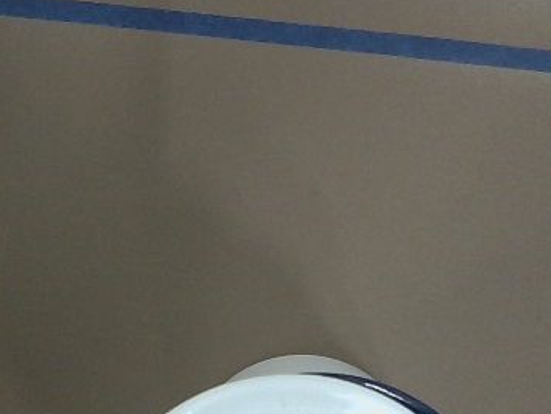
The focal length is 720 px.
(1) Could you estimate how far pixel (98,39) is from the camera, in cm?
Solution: Around 31.2 cm.
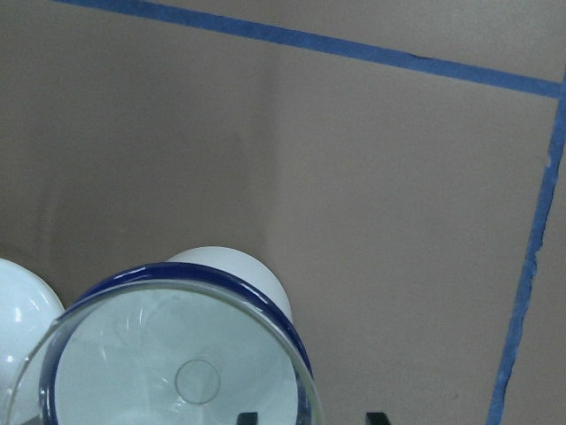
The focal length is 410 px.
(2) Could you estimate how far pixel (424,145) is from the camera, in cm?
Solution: Around 25.2 cm.
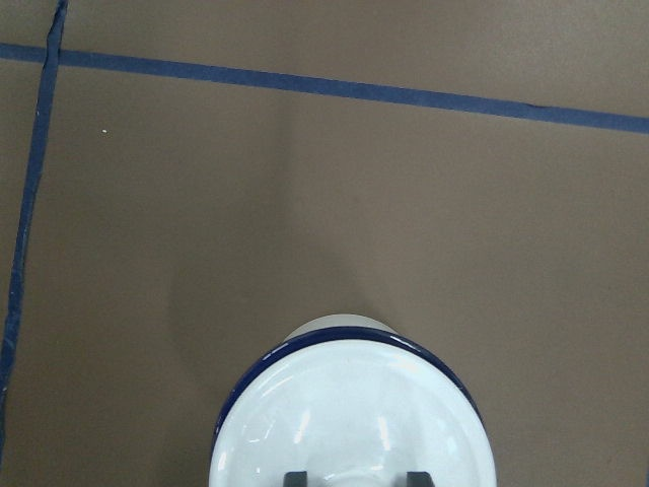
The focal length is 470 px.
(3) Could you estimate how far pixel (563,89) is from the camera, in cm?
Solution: Around 28.2 cm.
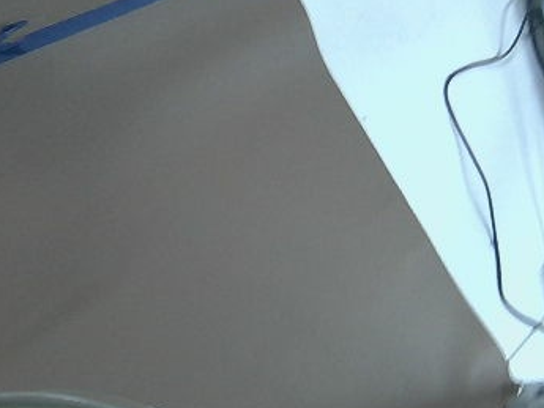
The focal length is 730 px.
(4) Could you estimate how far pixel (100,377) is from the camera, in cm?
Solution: Around 37.4 cm.
